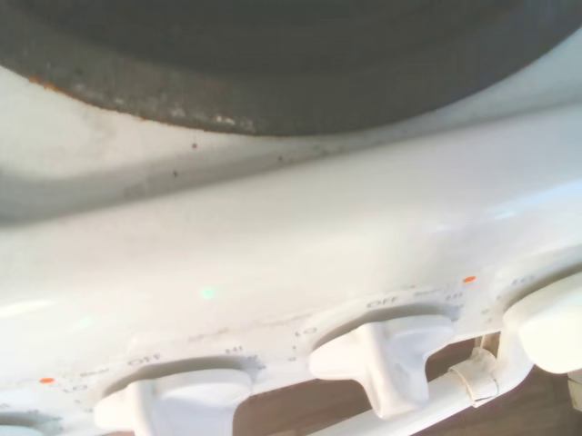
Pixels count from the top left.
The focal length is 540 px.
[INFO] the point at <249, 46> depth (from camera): 0.132 m.
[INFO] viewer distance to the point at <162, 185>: 0.134 m.
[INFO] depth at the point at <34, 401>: 0.163 m.
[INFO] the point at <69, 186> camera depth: 0.133 m.
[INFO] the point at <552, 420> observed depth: 1.071 m.
